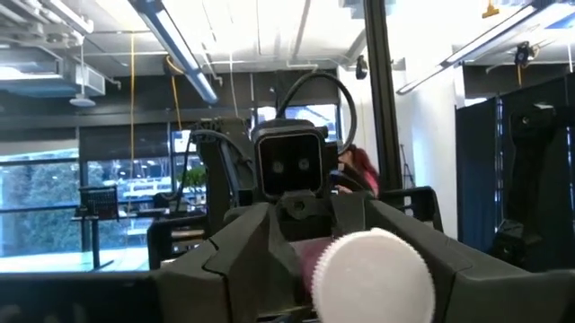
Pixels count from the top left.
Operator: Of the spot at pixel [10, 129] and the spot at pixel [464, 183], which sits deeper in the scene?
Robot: The spot at pixel [10, 129].
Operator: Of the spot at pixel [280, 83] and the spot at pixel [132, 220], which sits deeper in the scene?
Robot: The spot at pixel [280, 83].
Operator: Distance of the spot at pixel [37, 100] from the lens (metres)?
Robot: Approx. 4.12 metres.
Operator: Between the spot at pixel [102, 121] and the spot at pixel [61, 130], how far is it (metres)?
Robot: Approx. 0.58 metres.
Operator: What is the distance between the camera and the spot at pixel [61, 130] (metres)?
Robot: Approx. 4.13 metres.
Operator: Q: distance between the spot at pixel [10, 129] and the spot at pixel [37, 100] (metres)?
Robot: Approx. 0.53 metres.
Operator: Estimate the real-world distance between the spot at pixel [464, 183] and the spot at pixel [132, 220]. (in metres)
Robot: Approx. 4.09 metres.
